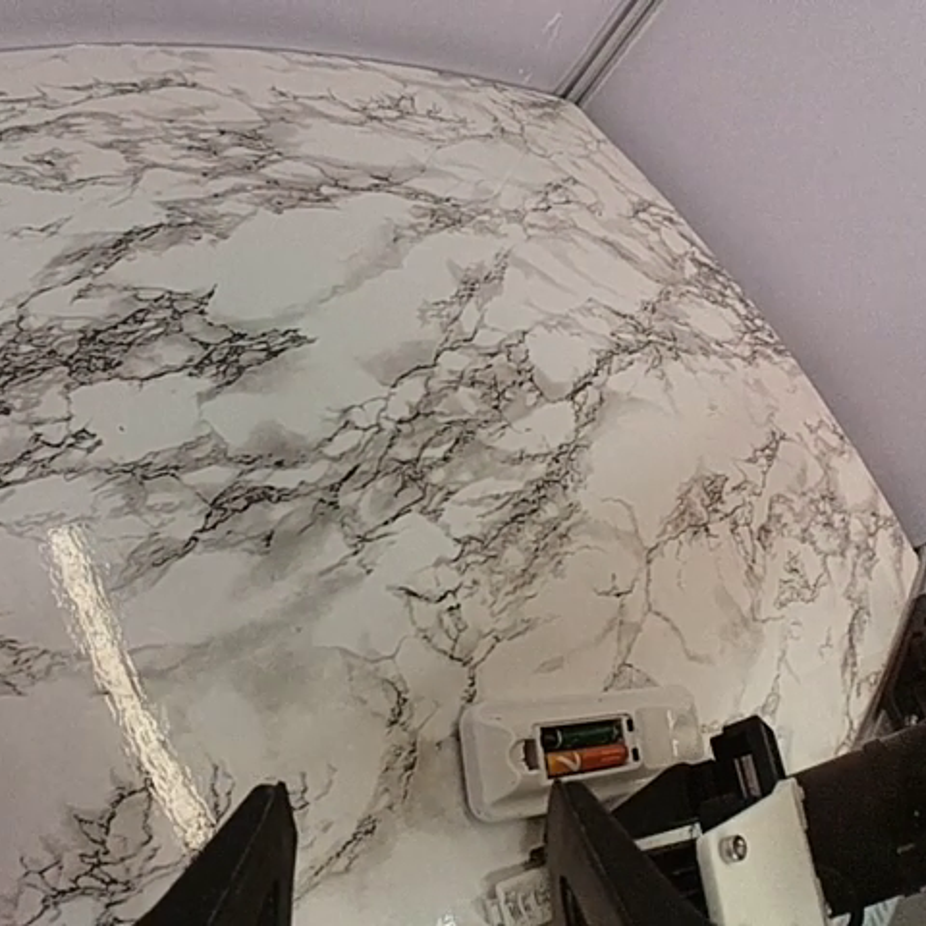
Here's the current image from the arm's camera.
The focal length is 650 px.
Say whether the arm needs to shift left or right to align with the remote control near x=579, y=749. right
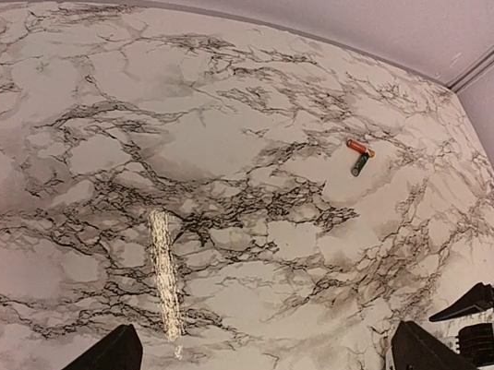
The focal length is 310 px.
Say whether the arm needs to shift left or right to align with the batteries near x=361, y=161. right
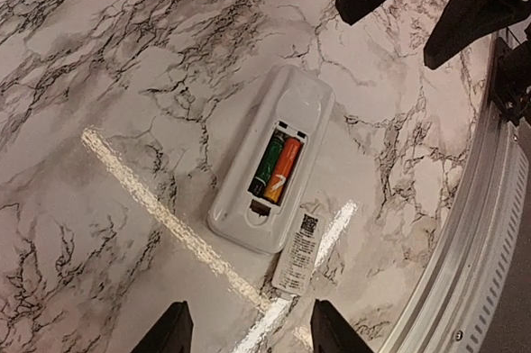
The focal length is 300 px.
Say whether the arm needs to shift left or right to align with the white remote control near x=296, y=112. right
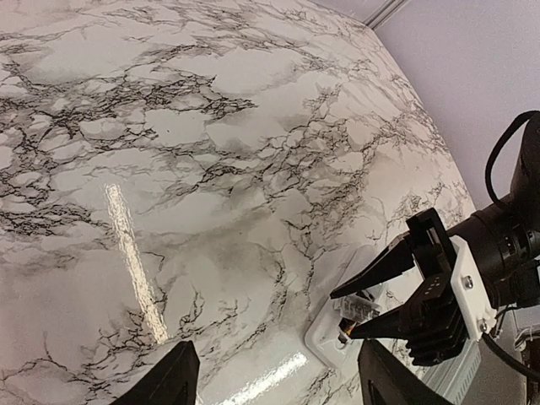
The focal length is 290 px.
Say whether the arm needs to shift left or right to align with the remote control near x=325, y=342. right
